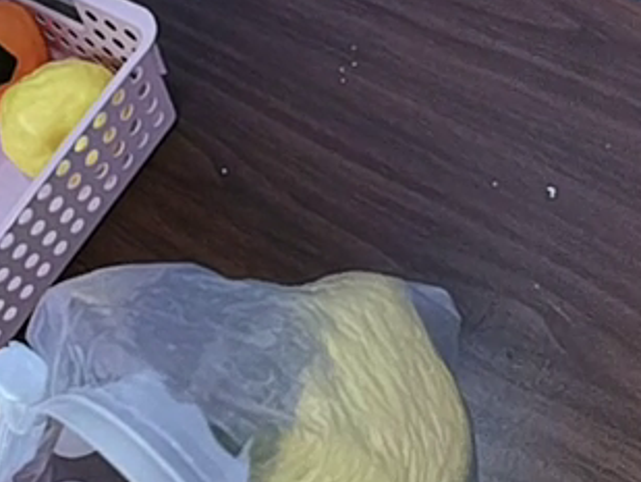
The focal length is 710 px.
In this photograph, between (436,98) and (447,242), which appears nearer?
(447,242)

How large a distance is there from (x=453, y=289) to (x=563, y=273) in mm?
60

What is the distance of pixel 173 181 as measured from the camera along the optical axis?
1.272ft

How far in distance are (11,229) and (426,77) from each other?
244 mm

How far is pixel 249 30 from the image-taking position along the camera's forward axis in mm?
420

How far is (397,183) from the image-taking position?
0.379m

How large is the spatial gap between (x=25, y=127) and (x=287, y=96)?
0.150 meters

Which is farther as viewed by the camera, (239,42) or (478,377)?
(239,42)

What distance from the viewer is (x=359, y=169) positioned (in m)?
0.383

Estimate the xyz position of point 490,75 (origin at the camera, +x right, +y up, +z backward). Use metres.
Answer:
(0.101, 0.094, -0.398)

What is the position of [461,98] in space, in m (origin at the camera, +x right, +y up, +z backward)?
(0.082, 0.080, -0.394)

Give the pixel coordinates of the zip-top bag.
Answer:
(162, 393)

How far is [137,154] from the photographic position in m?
0.376

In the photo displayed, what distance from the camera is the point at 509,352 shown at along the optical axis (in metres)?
0.344

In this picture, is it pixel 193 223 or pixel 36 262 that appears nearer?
pixel 36 262

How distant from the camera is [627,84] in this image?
15.38 inches

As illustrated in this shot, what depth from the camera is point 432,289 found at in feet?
1.159

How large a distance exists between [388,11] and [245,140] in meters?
0.123
